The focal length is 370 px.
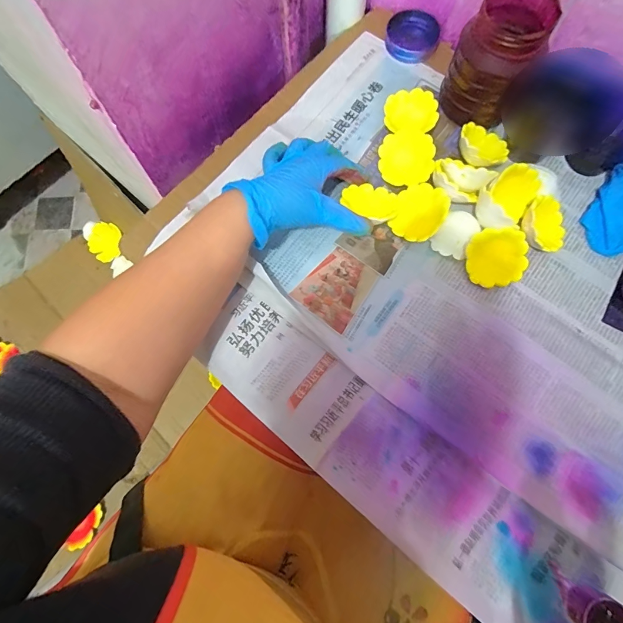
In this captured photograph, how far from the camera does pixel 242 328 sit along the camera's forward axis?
0.37 meters

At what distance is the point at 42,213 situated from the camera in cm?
102.8

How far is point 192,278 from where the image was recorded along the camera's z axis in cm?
28.5

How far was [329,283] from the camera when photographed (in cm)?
38.0

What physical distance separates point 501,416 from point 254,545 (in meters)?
0.29

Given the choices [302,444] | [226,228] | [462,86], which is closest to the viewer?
[226,228]

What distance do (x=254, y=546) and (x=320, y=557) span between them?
8.6cm

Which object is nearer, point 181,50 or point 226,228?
point 226,228

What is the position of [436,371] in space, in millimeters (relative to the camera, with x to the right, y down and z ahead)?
(120, 57, 354)

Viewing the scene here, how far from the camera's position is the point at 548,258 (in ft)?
1.26

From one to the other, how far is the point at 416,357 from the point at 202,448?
0.27 meters

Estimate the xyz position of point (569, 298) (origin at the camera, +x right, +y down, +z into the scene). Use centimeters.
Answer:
(26.2, -1.3, 37.6)

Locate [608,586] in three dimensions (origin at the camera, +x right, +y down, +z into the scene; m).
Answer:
(0.250, 0.232, 0.312)

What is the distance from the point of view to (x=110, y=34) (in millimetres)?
320

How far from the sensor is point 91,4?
29.5 cm

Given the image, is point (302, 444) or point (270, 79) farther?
point (270, 79)

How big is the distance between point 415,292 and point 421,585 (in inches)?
11.90

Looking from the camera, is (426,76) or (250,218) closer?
(250,218)

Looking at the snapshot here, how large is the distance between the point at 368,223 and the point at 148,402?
0.25m

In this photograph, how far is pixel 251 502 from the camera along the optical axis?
40.3 centimetres

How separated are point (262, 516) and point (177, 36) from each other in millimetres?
503

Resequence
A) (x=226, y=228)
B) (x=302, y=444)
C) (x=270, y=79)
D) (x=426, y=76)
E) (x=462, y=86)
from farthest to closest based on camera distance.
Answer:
1. (x=270, y=79)
2. (x=426, y=76)
3. (x=462, y=86)
4. (x=302, y=444)
5. (x=226, y=228)

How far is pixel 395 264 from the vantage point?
0.38m
